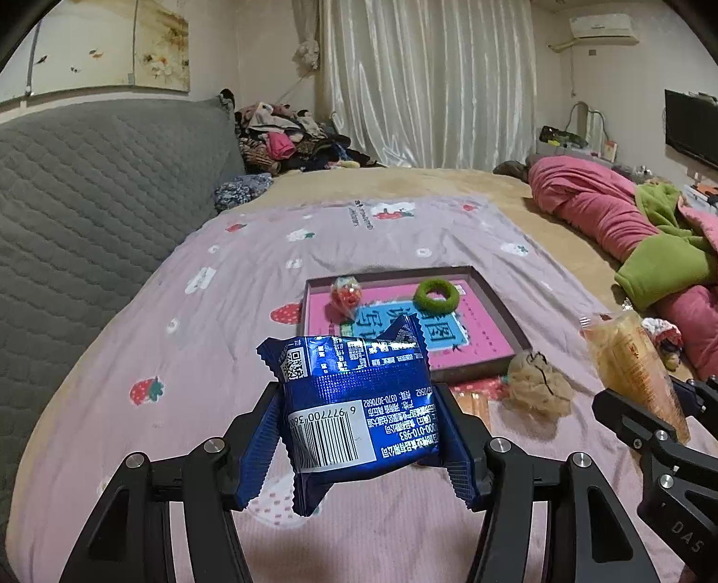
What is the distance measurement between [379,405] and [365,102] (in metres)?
2.637

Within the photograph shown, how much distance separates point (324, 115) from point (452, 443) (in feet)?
8.932

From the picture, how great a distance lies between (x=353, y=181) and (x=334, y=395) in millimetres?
1313

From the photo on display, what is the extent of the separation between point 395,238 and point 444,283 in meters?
0.221

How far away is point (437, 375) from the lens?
326 mm

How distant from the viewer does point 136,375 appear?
0.334 meters

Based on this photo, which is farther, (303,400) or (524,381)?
(524,381)

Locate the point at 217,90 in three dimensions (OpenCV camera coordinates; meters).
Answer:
(-1.039, -1.516, 1.592)

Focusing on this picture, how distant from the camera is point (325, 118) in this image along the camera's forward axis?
2.250m

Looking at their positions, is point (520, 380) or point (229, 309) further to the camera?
point (229, 309)

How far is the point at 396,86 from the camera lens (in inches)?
81.42

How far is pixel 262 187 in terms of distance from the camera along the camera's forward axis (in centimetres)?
126.4

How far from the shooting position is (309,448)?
83mm

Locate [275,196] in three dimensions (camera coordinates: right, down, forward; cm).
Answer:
(-35.6, -40.9, 116.2)

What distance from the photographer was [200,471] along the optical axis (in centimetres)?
5.8

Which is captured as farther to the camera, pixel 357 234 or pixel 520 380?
pixel 357 234

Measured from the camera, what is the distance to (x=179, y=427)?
274 millimetres

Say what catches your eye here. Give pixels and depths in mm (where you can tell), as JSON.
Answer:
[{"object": "blue foil snack packet", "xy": [361, 394], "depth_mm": 95}, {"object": "grey headboard", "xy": [83, 202]}, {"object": "bread packet", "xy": [633, 361]}, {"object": "shallow dark-rimmed tray", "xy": [499, 311], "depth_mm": 425}, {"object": "beige scrunchie", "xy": [536, 380], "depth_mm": 268}, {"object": "green fuzzy ring", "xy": [435, 296]}]
